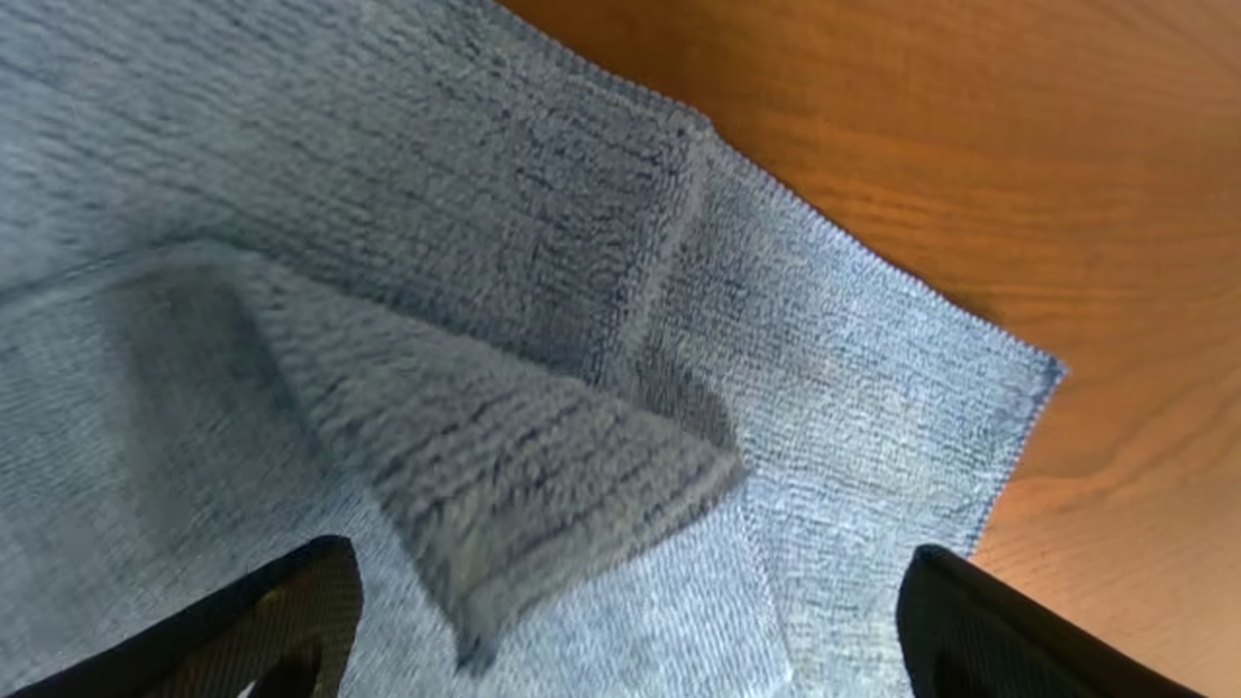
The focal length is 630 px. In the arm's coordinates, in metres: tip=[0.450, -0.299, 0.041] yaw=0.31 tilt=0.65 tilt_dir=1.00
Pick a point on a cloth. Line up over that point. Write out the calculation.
Cloth: at (381, 142)
Going straight down, the gripper lands at: (581, 545)
Offset right in the image ≈ -0.026 m
Offset up in the image ≈ 0.070 m
Image right, in the arm's axes = (cos(yaw), sin(yaw)) = (cos(0.31), sin(0.31)) = (0.952, 0.305)
Image up, in the arm's axes = (-sin(yaw), cos(yaw)) = (-0.305, 0.952)
Move = offset right × image right + offset up × image up = -0.026 × (0.952, 0.305) + 0.070 × (-0.305, 0.952) = (-0.046, 0.059) m
Target = tip + move = (0.450, -0.299) + (-0.046, 0.059) = (0.404, -0.240) m
Length of the move = √((-0.046)² + 0.059²) = 0.075 m
Lined up already (within 0.02 m)? 0.075 ≥ 0.02, so no
